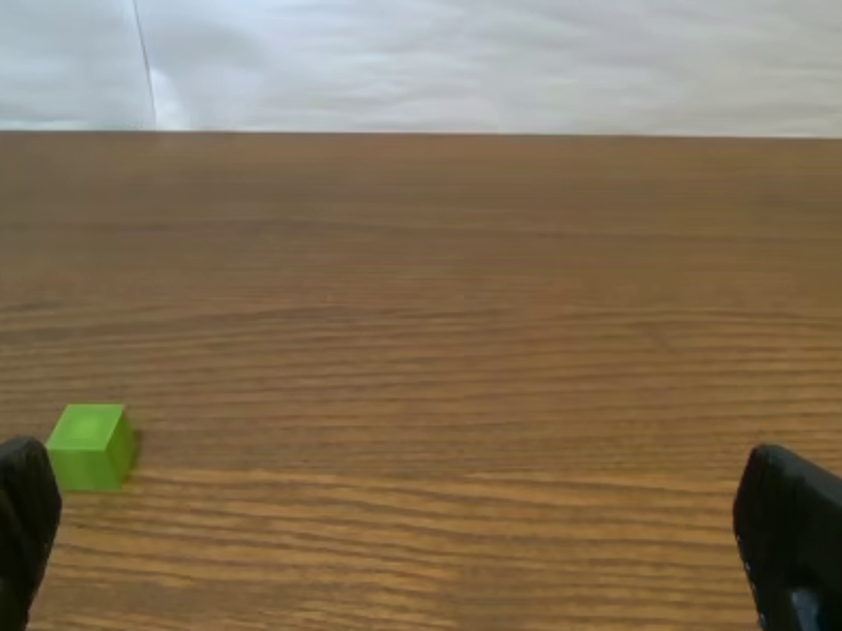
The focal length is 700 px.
> Do I correct left or right to get aligned with the small green cube?
left
> What is the projected distance from the fingertips to the small green cube along the approach direction (inches)? Digits only.
5.7
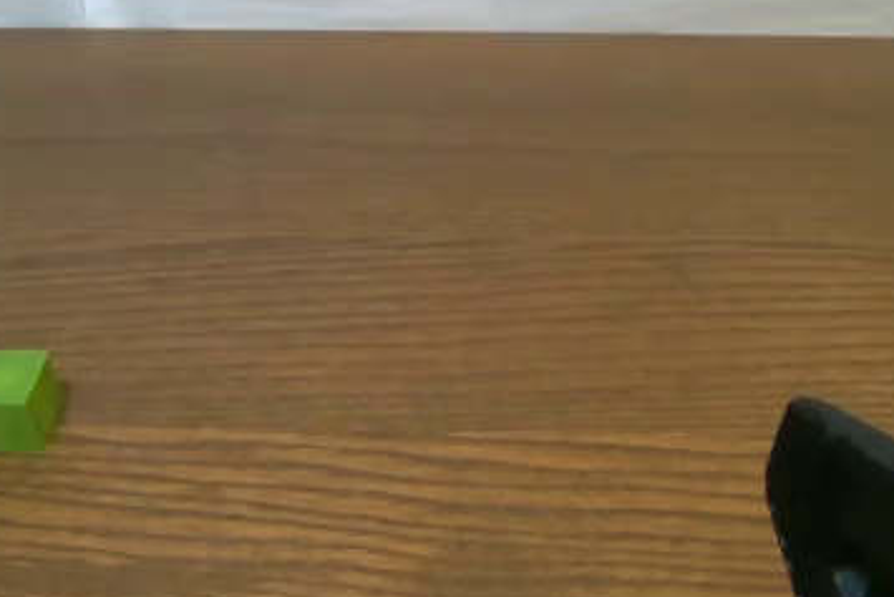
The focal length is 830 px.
> Do I correct left or right to get aligned with the small green cube?
left
> What is the projected distance from the fingertips to the small green cube along the approach direction (inches)? Digits only.
5.7
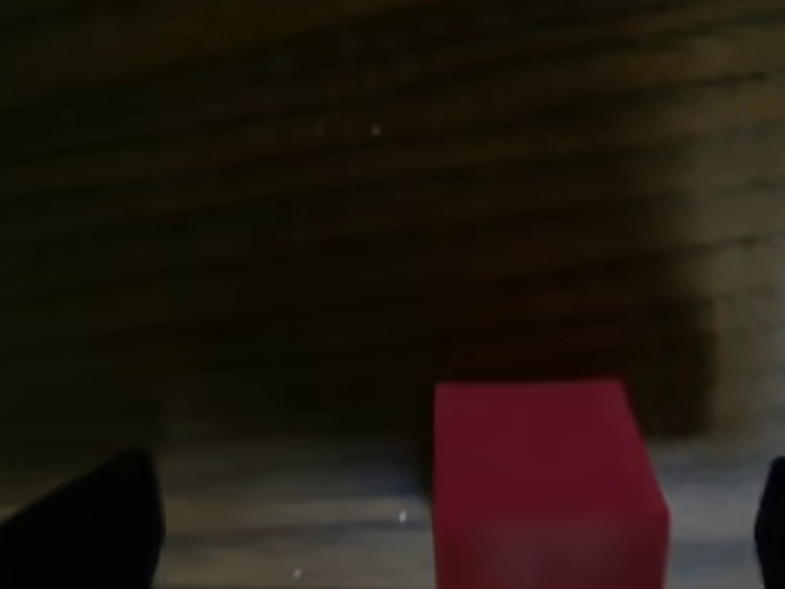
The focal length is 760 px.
> Do I correct left or right to get aligned with the red cube?
right
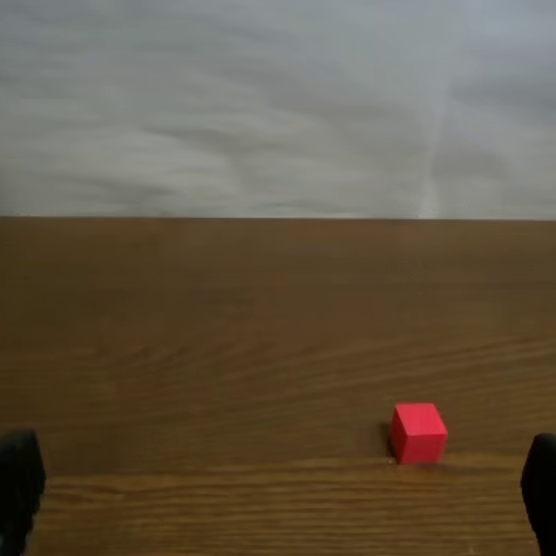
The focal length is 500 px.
> Do I correct left or right to get aligned with the small red cube?
right
